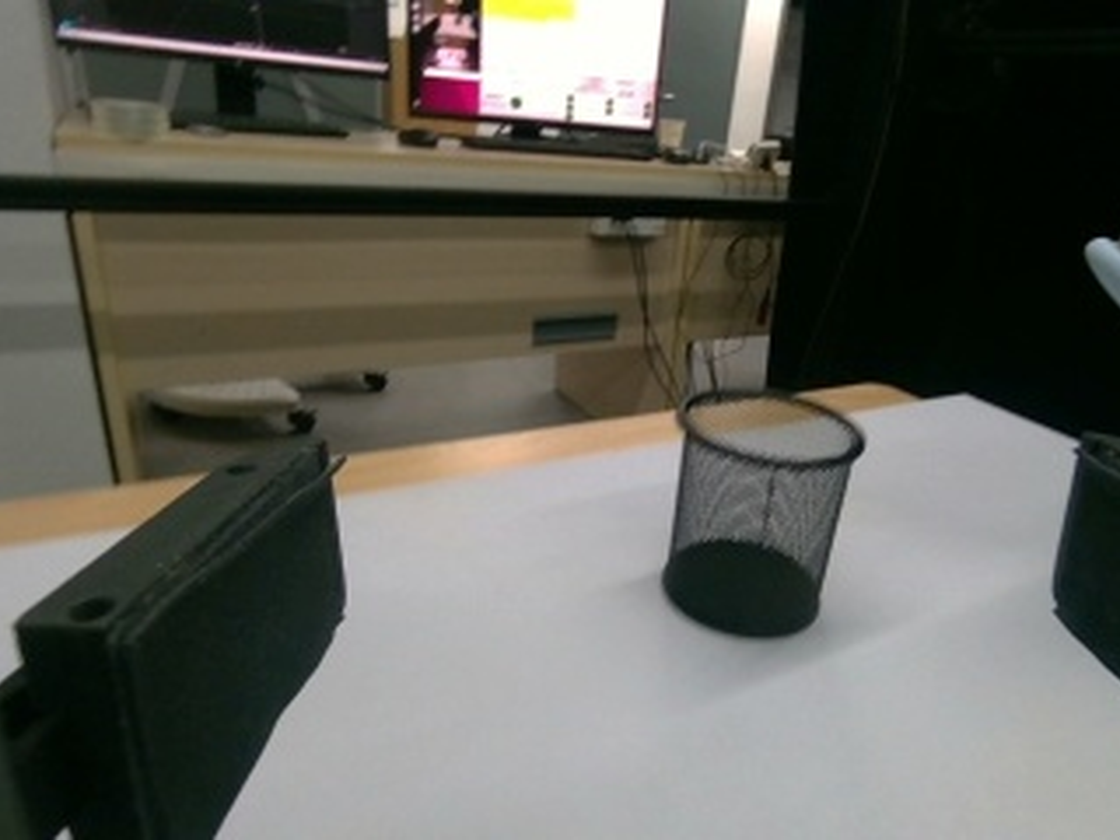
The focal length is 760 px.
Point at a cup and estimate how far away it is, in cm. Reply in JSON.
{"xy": [733, 509], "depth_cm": 34.6}
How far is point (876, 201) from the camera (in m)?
1.509
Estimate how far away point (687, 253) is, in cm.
176.4
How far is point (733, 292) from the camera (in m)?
1.872
